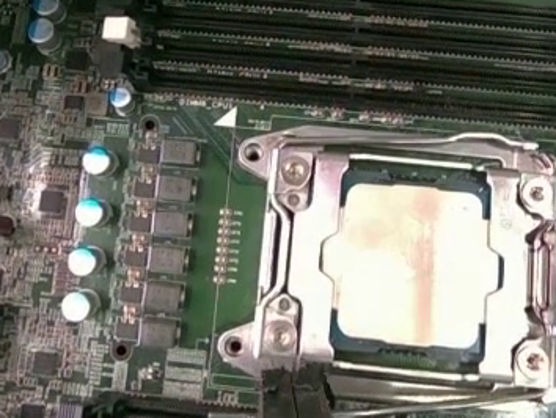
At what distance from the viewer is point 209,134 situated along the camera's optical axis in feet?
0.61

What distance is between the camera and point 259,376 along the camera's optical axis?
0.586 ft

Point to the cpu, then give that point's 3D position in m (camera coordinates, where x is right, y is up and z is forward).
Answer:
(410, 269), at (0.036, -0.016, 0.176)

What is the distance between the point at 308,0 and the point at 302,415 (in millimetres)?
119

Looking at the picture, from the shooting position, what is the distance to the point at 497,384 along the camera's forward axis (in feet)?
0.58

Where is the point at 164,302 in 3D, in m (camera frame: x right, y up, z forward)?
(-0.032, -0.026, 0.175)

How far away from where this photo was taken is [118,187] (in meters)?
0.18

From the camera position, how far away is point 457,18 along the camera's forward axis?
0.19 metres

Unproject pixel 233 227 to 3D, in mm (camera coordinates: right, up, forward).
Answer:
(-13, -5, 183)

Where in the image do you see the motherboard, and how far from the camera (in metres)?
[5,242], 0.182 metres

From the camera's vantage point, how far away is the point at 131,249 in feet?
0.60

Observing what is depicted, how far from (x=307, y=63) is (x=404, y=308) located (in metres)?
0.08

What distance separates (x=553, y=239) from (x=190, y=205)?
0.10 metres

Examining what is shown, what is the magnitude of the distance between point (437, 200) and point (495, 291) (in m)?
0.03

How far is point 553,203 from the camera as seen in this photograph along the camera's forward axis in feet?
0.59

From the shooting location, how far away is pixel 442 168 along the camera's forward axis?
0.18m
